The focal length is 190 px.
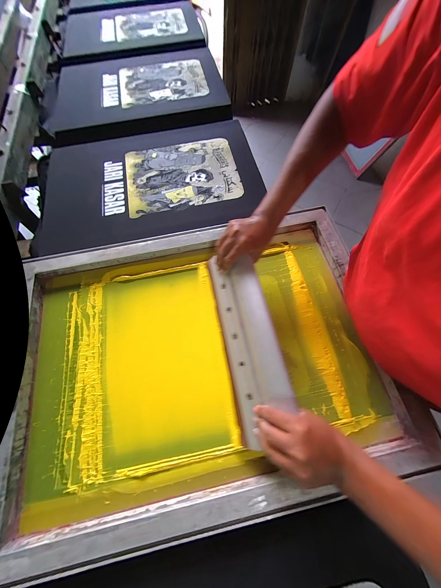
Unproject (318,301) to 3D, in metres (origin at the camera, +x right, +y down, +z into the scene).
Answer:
(0.211, 0.015, 0.408)

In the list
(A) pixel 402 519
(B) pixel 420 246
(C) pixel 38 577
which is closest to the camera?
(B) pixel 420 246

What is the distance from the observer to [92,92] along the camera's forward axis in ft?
2.175

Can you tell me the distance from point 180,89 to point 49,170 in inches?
21.44

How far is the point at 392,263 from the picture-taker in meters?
0.227

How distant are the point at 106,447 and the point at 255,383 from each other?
280 millimetres

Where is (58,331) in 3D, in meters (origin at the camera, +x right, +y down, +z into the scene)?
(-0.337, 0.078, 0.393)

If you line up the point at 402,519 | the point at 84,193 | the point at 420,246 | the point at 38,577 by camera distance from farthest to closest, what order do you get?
the point at 84,193 > the point at 38,577 > the point at 402,519 > the point at 420,246

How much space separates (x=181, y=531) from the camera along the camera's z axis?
0.272 metres

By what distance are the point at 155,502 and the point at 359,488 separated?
11.78 inches

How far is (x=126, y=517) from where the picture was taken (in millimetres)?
282

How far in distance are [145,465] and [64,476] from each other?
0.435ft

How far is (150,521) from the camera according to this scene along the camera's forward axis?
27.3cm

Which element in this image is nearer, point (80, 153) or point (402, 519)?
point (402, 519)

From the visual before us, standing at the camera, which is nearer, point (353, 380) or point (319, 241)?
point (353, 380)

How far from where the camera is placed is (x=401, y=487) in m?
0.218

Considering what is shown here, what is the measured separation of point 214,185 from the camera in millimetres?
528

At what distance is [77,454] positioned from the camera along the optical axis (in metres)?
0.322

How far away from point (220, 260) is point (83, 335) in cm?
32.2

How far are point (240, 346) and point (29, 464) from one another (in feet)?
1.361

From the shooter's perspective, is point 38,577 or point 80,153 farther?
point 80,153

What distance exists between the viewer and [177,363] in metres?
0.371

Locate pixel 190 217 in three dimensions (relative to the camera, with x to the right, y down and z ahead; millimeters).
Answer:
(-77, -200, 491)
